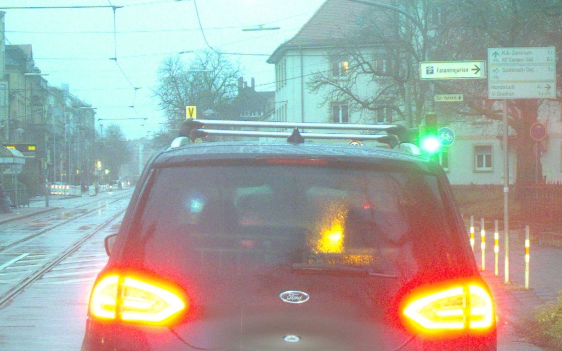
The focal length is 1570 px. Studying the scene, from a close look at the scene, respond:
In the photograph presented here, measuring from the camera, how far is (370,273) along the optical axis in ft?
20.0

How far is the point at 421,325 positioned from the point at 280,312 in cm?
56

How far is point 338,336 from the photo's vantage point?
613cm

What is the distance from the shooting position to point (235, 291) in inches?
241

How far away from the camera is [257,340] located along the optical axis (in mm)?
6098

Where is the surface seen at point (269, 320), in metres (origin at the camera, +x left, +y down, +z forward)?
(0.05, 0.56, 6.13)

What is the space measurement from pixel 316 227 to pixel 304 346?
464mm

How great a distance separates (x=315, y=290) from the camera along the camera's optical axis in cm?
617

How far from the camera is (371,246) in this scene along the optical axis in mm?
6162

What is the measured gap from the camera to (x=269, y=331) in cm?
616

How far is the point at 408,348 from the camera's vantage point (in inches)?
242

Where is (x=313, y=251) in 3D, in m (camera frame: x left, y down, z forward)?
(-0.13, 0.30, 6.16)

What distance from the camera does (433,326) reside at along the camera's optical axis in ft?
20.3

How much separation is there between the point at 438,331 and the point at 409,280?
0.80 feet

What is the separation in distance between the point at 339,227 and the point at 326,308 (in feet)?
1.04

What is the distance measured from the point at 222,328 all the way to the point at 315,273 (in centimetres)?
42

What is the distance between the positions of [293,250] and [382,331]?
466mm

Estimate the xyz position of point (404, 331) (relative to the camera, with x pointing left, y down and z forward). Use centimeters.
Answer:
(-47, 59, 604)
